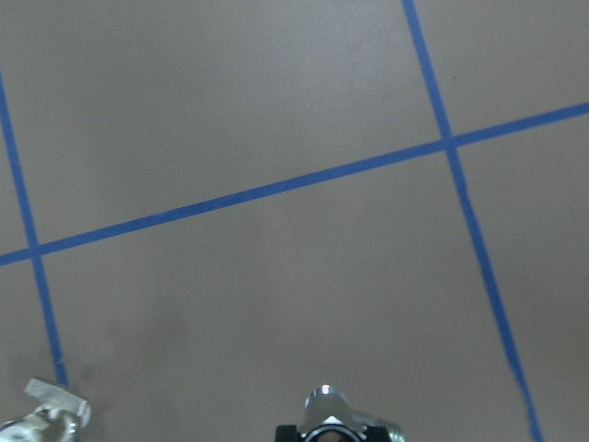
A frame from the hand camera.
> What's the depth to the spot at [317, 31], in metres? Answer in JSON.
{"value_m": 0.39}
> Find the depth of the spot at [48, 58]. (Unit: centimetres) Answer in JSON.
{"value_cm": 41}
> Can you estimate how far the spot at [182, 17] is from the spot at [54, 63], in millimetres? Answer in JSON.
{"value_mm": 132}
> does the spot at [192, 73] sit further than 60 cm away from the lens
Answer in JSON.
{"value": false}
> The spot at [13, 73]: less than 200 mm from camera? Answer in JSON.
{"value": false}
